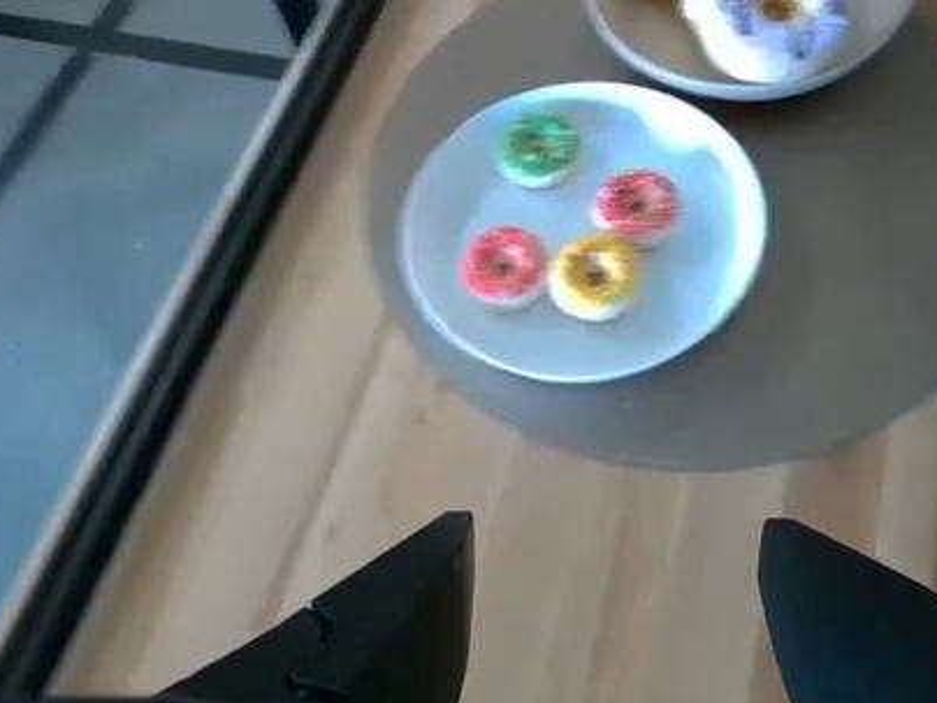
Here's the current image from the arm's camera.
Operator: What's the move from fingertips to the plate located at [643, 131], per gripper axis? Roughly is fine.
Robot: Right by 4 centimeters, up by 7 centimeters and forward by 39 centimeters
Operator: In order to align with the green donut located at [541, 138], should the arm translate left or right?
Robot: Left
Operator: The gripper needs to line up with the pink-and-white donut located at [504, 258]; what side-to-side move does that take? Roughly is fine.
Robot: Left by 4 centimeters
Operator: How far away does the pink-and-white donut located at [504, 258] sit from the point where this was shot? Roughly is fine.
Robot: 42 centimeters
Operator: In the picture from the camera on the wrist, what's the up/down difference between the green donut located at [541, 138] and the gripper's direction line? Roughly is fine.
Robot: Up by 6 centimeters
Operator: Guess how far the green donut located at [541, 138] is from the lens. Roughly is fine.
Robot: 45 centimeters
